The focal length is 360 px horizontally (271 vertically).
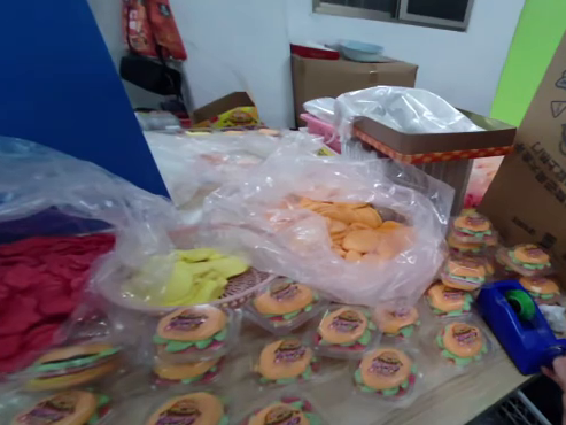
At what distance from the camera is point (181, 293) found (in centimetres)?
57.4

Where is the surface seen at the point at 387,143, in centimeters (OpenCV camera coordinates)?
(15.7, -14.5, 55.2)

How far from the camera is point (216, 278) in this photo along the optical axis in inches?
23.93

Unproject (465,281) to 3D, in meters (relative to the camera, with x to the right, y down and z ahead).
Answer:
(0.251, 0.132, 0.462)

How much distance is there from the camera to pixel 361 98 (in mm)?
698

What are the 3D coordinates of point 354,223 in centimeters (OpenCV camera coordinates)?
(12.7, 2.6, 66.7)

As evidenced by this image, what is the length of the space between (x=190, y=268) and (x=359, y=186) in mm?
293

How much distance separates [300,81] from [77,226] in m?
1.485

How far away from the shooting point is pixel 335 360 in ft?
1.455

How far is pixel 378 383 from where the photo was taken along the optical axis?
381 mm

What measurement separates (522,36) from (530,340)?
3.151 feet

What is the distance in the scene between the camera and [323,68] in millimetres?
1800

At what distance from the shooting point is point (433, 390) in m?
0.381

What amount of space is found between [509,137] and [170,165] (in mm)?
658

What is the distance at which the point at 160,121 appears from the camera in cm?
151.9

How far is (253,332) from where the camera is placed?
50.5 centimetres
